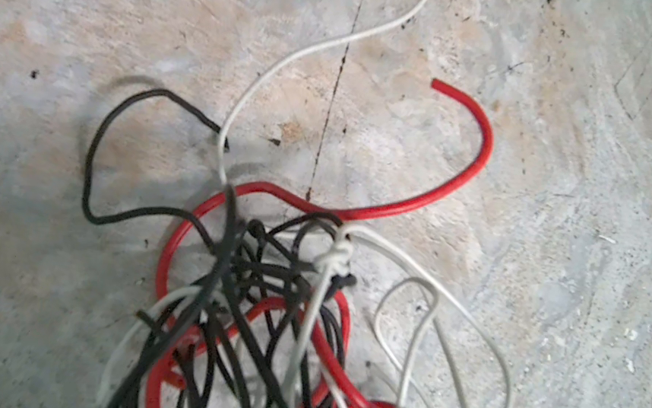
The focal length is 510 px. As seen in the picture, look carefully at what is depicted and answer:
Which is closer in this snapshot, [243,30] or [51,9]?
[51,9]

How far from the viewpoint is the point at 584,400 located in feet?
0.77

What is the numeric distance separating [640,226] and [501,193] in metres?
0.09

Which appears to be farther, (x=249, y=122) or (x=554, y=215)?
(x=554, y=215)

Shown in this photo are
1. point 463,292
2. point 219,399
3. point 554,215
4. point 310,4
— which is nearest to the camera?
point 219,399

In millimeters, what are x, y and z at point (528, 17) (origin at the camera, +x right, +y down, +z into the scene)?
(82, -73, 223)

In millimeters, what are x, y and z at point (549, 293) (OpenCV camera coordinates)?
(87, 33, 224)

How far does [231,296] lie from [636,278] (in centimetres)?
21.0

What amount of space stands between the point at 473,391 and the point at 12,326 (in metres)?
0.16

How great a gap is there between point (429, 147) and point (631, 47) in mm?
137

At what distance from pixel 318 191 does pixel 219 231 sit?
0.118 ft

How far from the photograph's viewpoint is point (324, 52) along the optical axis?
0.552 feet

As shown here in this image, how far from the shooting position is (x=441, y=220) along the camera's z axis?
0.635 feet

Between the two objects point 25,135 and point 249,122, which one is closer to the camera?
point 25,135

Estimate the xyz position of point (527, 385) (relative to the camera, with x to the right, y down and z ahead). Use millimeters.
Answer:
(75, 65, 215)

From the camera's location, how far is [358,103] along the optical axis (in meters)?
0.17

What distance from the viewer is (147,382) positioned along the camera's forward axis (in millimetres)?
114

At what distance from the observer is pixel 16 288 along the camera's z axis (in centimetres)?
11.8

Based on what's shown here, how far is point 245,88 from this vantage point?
152mm

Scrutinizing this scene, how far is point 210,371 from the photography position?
4.98 inches

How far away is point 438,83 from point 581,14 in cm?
9.4

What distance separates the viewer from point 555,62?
0.23m

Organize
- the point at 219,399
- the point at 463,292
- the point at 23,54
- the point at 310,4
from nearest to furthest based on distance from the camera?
the point at 23,54 → the point at 219,399 → the point at 310,4 → the point at 463,292
